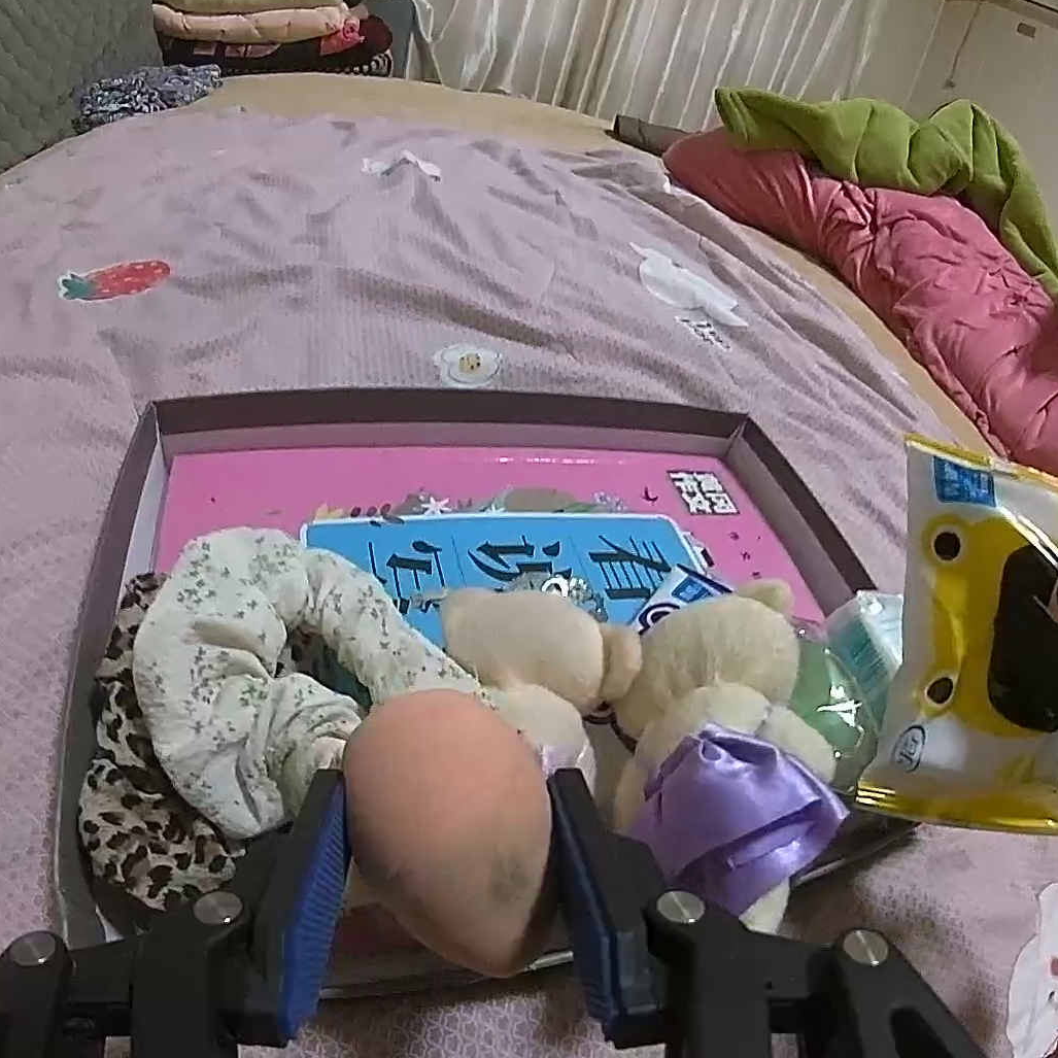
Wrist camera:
The peach egg-shaped sponge is roughly 34 mm across.
Between the peach egg-shaped sponge seen at (449, 804) and the yellow packet seen at (953, 761), the distance is 145 mm.
The yellow packet has a depth from the camera of 133 mm.
